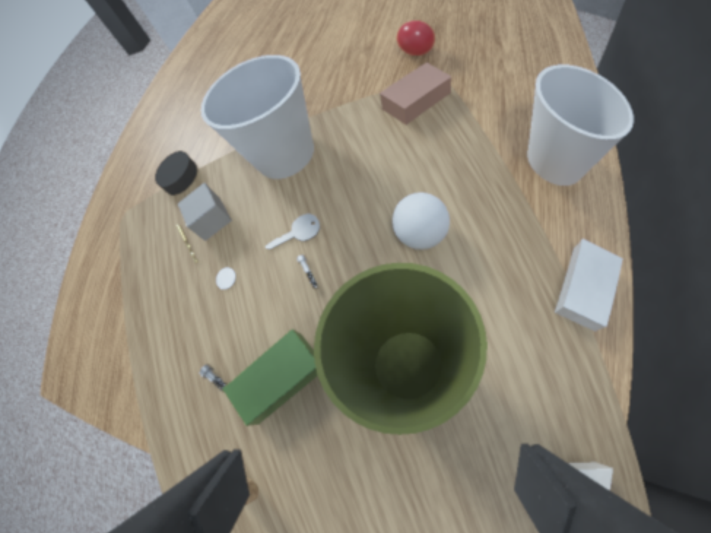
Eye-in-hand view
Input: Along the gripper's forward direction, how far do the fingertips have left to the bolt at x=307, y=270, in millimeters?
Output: 206 millimeters
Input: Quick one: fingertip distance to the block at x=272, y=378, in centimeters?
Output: 18.1 centimeters
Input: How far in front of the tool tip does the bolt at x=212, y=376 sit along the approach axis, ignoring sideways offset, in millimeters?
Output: 181 millimeters
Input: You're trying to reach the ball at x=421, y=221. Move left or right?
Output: right
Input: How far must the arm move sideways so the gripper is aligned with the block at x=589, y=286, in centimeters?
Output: 15.8 centimeters right
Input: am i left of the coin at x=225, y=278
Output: no
